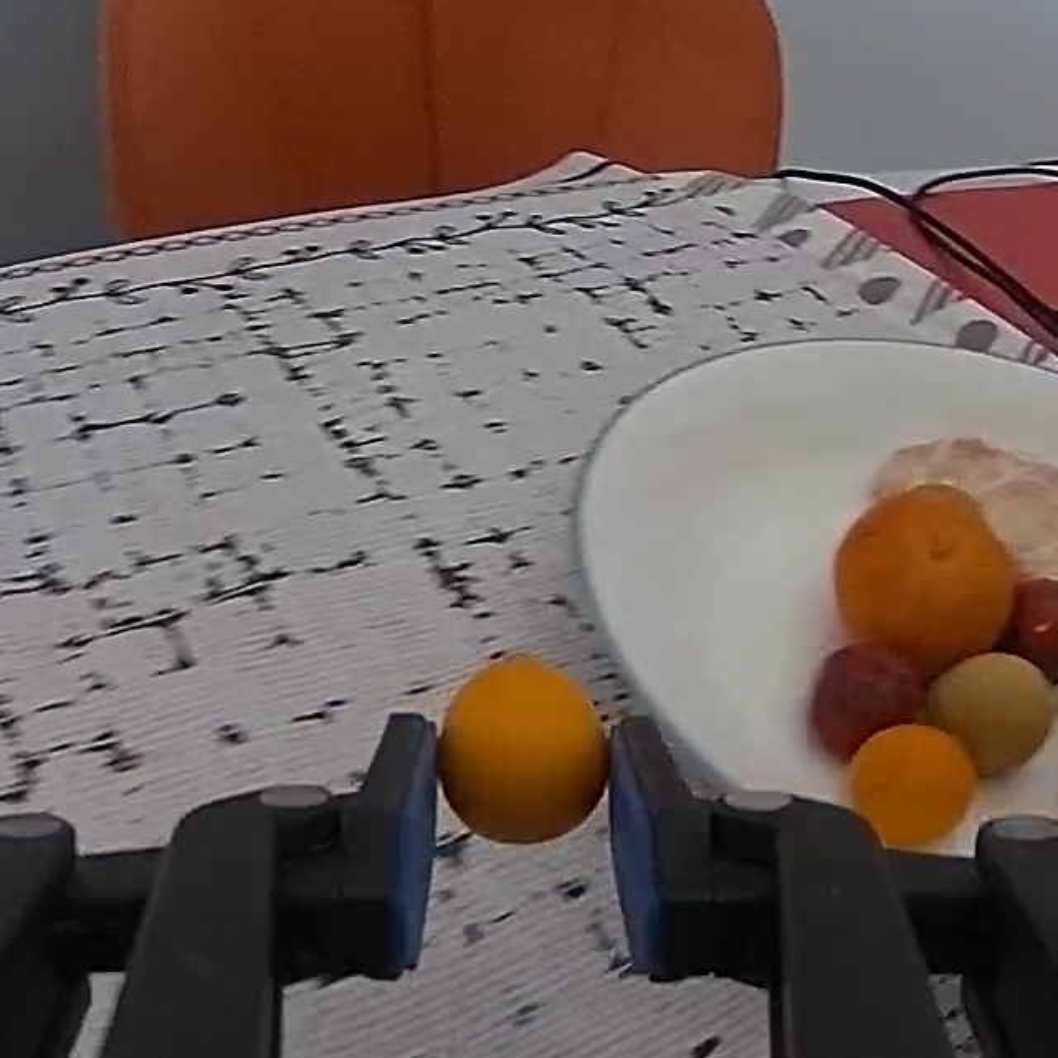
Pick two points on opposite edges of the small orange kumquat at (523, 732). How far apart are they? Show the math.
Real size: about 2.4 cm
Edges: (523, 657), (523, 845)
Apparent size = 845 - 657 = 188 px
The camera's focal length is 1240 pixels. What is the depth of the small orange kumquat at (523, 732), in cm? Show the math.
Distance from the camera = focal length * real size / apparent size = 1240 * 2.4 / 188 = 15.8 cm
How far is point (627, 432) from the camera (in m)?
0.286
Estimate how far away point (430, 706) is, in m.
0.259
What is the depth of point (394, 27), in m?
0.731
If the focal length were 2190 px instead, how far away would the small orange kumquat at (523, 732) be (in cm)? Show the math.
Distance from the camera = focal length * real size / apparent size = 2190 * 2.4 / 188 = 28.0 cm
